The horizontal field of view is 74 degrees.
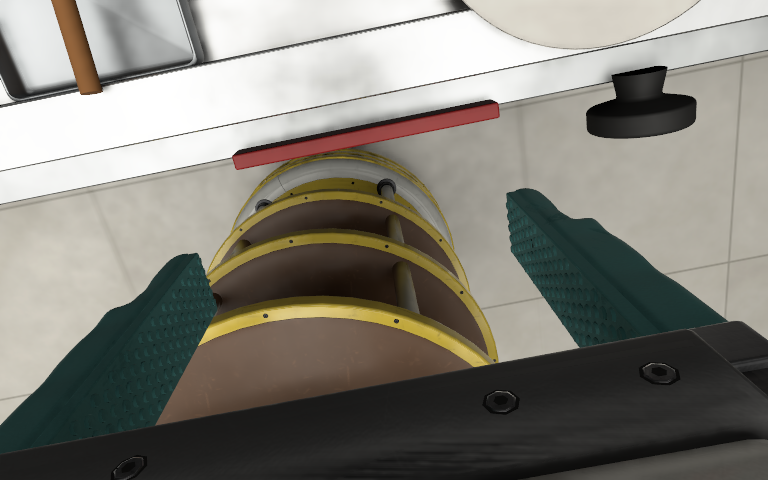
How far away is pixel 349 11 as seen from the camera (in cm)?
42.6

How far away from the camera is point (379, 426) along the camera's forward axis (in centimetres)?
6.7

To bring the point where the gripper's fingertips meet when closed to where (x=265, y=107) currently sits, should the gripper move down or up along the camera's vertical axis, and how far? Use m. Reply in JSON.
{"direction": "up", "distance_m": 0.112}

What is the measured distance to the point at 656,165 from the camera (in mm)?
1456

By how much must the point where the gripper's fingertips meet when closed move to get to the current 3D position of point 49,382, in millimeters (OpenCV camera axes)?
(-66, 28, -70)

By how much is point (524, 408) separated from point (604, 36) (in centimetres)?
39.9

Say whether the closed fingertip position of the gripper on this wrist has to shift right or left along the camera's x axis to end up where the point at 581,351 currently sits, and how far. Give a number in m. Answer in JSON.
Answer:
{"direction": "right", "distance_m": 0.038}

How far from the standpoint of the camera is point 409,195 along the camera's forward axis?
1.249 meters

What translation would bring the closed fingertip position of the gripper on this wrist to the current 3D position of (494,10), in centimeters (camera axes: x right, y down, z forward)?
(9.4, -17.9, 20.2)

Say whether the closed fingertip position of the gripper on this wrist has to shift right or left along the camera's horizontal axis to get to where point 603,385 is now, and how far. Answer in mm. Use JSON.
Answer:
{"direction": "right", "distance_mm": 38}

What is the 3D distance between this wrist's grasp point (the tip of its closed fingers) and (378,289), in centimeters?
63.0

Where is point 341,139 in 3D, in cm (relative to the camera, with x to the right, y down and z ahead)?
(-3.8, -8.9, 45.0)

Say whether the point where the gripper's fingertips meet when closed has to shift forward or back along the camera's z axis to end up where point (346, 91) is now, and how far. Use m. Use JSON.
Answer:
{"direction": "forward", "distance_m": 0.226}

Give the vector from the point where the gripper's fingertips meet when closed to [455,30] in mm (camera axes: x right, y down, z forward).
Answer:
(66, -168, 213)

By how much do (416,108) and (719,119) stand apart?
1.325 metres

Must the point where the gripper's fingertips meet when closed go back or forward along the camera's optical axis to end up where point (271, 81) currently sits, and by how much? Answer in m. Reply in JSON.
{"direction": "forward", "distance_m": 0.221}

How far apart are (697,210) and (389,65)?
1444 mm

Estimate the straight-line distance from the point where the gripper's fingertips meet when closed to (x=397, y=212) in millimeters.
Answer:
826

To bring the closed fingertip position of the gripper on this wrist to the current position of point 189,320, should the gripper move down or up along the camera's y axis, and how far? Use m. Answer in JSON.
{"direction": "down", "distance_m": 0.022}

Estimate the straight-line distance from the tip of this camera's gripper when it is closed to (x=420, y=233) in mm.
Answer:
845
